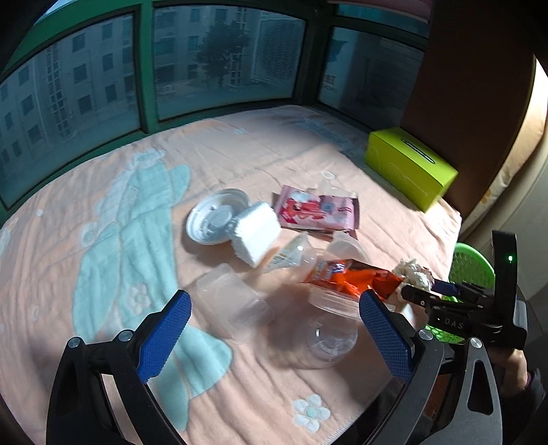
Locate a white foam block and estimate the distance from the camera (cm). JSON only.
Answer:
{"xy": [255, 233], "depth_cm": 23.3}

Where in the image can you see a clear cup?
[325, 339]

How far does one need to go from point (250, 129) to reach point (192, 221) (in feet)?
1.187

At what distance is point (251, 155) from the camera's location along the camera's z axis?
1.412 feet

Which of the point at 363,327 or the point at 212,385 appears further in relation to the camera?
the point at 363,327

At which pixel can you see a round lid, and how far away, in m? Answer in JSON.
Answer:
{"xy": [216, 216], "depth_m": 0.291}

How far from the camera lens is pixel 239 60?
0.516 meters

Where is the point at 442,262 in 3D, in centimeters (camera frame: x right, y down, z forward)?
(31.0, 5.4, 29.1)

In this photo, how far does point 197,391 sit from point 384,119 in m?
1.030

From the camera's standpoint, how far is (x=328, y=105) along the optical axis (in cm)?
75.3

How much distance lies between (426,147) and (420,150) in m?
0.044

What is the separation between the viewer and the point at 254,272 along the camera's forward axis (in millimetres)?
256

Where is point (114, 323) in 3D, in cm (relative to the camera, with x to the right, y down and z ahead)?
(-19.0, 11.0, 18.2)

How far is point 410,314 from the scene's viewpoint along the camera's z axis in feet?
0.753

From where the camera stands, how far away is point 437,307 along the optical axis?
14.9cm

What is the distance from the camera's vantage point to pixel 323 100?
0.792 m

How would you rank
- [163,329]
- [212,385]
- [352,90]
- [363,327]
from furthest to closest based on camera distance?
1. [352,90]
2. [363,327]
3. [212,385]
4. [163,329]

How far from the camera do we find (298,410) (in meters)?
0.154

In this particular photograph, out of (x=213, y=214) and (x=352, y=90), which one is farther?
(x=352, y=90)

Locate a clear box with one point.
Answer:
(233,305)

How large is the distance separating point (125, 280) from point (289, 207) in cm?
25.7
